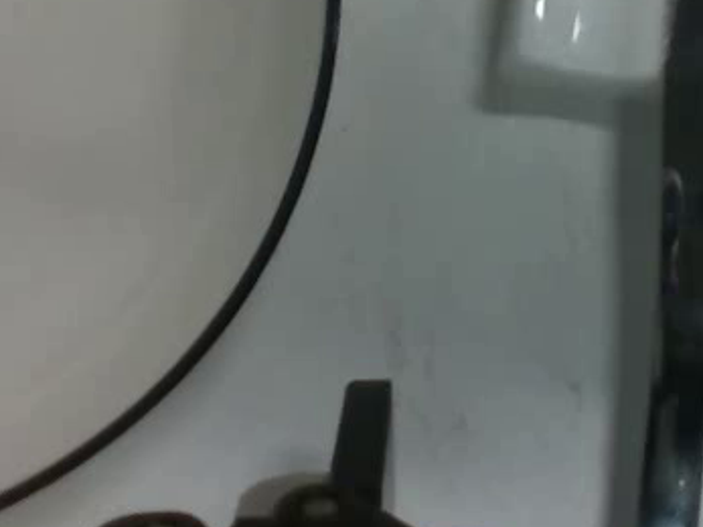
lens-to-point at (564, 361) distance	21.7 centimeters
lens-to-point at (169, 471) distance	22.0 centimeters
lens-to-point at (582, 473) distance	21.7 centimeters
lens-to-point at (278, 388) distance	22.0 centimeters
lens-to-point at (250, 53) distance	21.6 centimeters
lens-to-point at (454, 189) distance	21.9 centimeters
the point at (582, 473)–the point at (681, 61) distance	7.4 centimeters
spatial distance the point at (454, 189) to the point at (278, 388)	4.7 centimeters
